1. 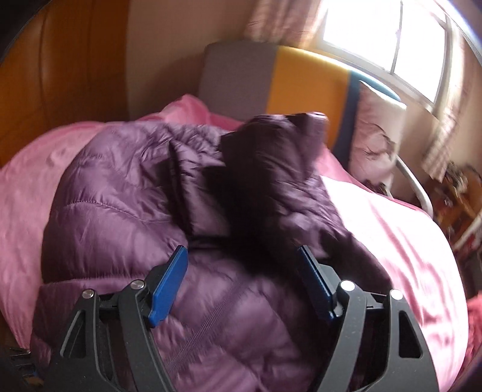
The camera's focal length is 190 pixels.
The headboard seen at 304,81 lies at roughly 75.7 cm from the camera.
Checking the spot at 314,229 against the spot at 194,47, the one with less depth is the spot at 314,229.
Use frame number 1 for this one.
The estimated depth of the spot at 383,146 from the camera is 72.4 cm.
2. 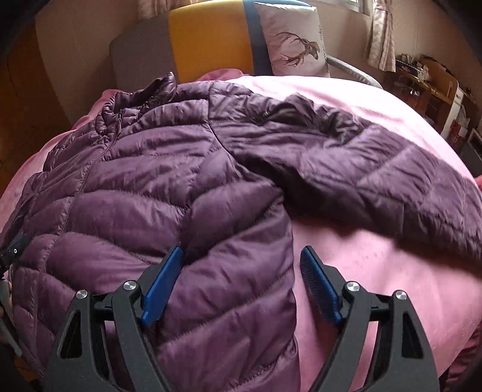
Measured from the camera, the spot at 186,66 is 74.3 cm away.
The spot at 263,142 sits 16.7 cm from the camera.
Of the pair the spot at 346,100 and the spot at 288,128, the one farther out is the spot at 346,100.
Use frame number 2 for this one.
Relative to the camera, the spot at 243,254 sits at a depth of 10.1 cm.
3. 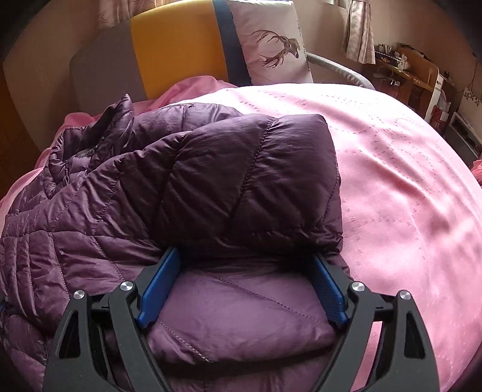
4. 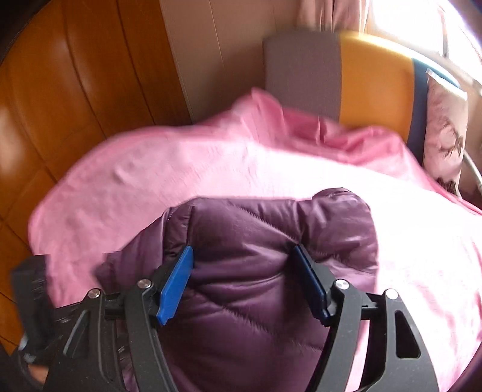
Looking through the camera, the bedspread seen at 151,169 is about 42.0 cm away.
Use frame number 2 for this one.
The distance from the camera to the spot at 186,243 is 11.2 cm.
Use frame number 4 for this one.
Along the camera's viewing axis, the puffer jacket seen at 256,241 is 11.0 cm out.
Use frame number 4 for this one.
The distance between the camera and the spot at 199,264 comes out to 10.8 cm.
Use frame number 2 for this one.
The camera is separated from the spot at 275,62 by 72.4 cm.
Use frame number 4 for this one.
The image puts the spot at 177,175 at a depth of 38.7 cm.
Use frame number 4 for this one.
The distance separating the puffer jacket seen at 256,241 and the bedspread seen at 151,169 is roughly 39.9 cm.
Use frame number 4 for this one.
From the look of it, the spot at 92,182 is 43.9 cm from the camera.
